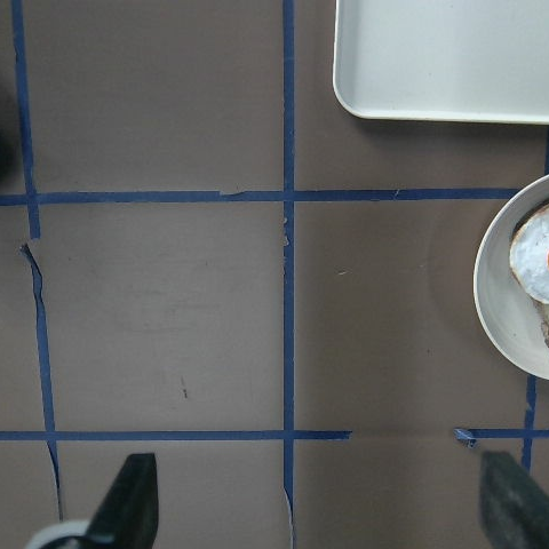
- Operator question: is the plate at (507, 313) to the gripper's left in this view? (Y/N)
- N
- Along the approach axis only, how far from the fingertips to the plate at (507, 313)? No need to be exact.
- approx. 0.34 m
